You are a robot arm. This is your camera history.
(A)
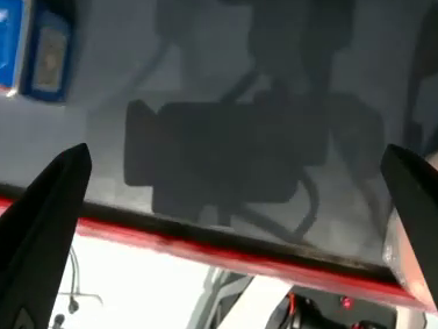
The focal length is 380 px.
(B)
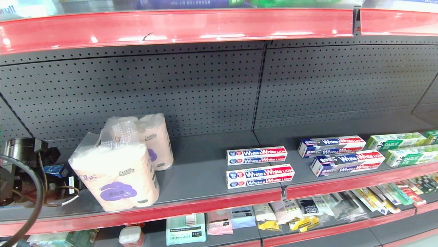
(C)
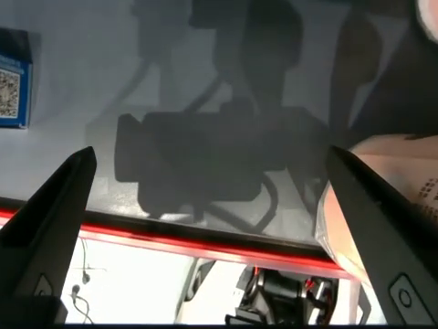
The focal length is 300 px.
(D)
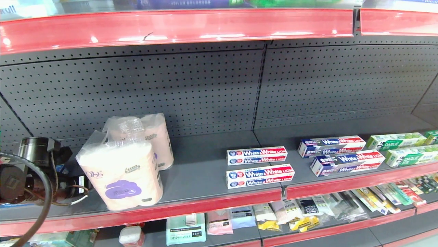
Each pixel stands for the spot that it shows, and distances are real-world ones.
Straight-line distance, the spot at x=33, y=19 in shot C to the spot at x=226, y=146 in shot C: 12.7 cm.
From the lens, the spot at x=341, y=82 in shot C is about 17.5 cm away.
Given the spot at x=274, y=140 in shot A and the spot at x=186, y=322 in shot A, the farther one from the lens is the spot at x=186, y=322 in shot A.
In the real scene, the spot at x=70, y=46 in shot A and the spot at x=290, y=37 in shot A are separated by 10.0 cm, point to point.
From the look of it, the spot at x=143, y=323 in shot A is 110.0 cm from the camera.
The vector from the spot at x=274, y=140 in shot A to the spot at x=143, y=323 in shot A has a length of 106.4 cm.
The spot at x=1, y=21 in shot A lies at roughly 13.0 cm from the camera.
